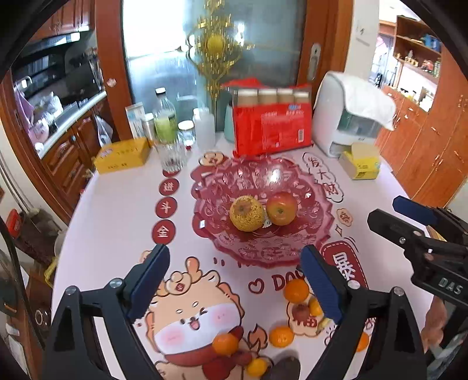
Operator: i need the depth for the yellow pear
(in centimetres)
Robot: In camera coordinates, the yellow pear has a depth of 33.1 cm.
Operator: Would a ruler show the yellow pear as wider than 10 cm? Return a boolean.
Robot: False
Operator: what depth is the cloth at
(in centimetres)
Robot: The depth of the cloth is 37.1 cm.
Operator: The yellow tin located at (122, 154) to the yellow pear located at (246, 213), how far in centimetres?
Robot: Measured in 3D, the distance from the yellow tin to the yellow pear is 42.1 cm.
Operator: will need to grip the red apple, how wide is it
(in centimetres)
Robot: The red apple is approximately 6.5 cm in width.
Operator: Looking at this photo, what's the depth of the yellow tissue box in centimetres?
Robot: The picture puts the yellow tissue box at a depth of 46.6 cm.
